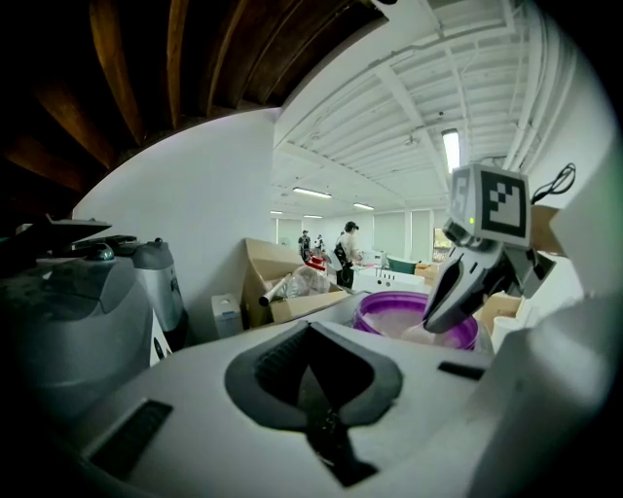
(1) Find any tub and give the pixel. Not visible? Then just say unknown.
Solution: (415, 313)
